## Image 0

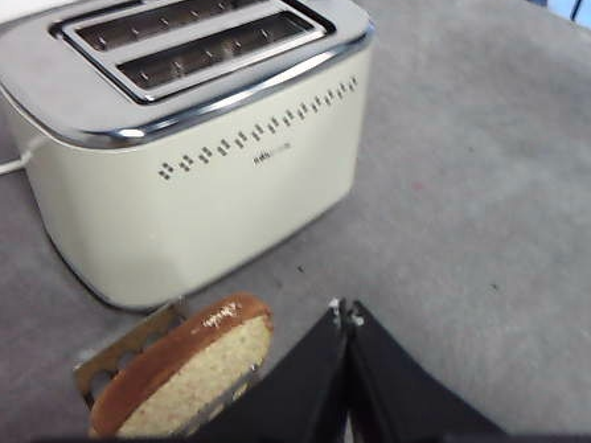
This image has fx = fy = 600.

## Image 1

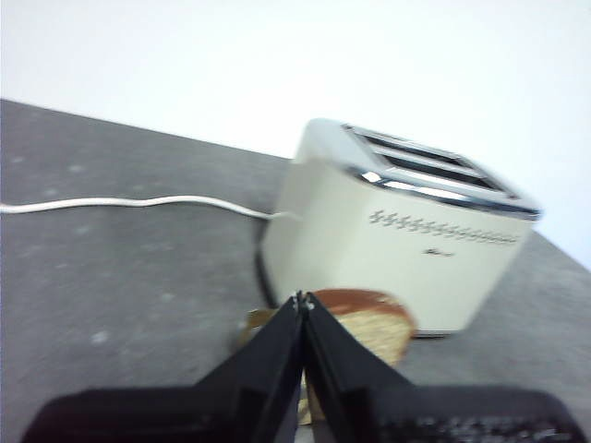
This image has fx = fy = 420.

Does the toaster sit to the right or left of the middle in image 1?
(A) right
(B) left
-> A
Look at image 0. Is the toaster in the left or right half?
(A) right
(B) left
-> B
